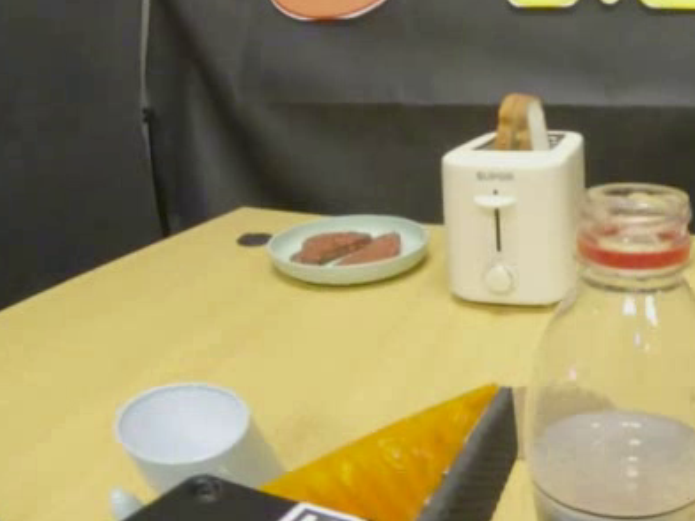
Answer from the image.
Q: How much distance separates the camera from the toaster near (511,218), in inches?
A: 19.3 in
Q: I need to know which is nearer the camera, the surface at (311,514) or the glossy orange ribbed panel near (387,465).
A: the surface at (311,514)
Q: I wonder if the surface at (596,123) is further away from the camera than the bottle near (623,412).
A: yep
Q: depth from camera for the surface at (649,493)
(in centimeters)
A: 14.1 cm
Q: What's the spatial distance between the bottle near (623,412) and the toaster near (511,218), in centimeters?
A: 36.9 cm
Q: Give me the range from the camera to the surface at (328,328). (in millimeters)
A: 527 mm
